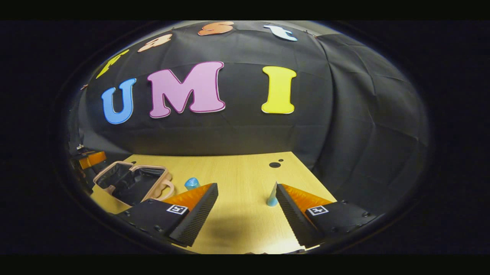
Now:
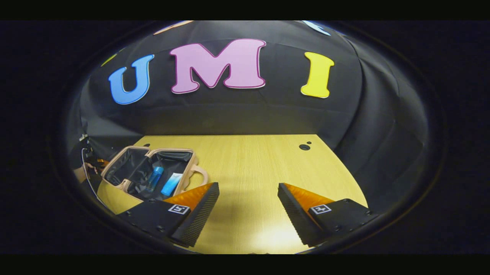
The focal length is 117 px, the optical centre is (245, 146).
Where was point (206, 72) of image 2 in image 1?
[175, 98]
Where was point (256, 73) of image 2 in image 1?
[216, 97]
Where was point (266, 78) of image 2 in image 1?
[225, 101]
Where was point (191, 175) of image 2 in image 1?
[164, 188]
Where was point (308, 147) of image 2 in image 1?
[279, 165]
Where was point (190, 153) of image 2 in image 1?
[163, 170]
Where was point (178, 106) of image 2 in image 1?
[156, 129]
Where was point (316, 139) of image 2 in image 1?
[289, 156]
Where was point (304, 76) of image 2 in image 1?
[263, 94]
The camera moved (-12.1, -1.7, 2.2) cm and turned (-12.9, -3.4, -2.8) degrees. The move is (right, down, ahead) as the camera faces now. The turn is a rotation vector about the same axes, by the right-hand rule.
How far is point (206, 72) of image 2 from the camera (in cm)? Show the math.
Match in image 1: (175, 98)
Lens distortion: too large to triangulate
Estimated depth ≈ 32.2 cm
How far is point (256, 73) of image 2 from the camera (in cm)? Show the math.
Match in image 1: (216, 97)
Lens distortion: too large to triangulate
Estimated depth ≈ 34.5 cm
